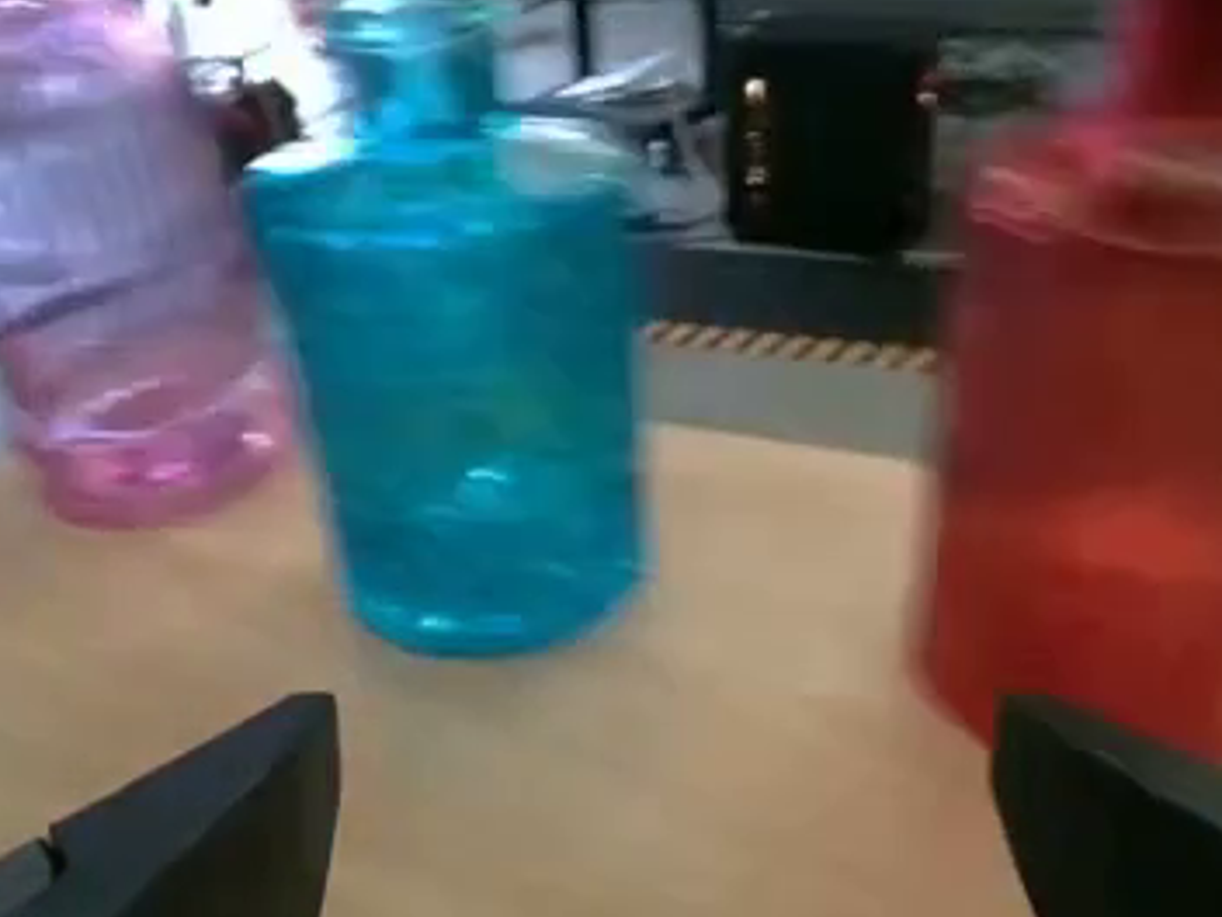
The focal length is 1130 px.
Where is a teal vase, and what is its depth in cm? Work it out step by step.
Location: (463, 352)
Edge pixels: (285, 327), (639, 303)
Span in the image = sqrt((639 - 285)^2 + (327 - 303)^2) = 355 px
True span: about 5.8 cm
Distance from the camera = focal length * true span / span in the image = 1130 * 5.8 / 355 = 18.5 cm
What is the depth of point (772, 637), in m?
0.209
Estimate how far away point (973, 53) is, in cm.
286.2
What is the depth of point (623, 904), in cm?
16.4
